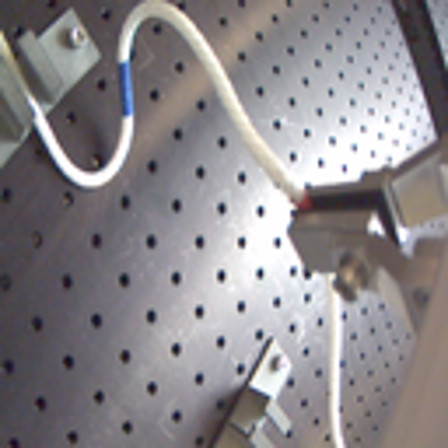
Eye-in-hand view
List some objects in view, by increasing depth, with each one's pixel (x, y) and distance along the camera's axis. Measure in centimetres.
1. metal bracket: [50, 64]; 16.9 cm
2. metal bracket: [257, 404]; 25.6 cm

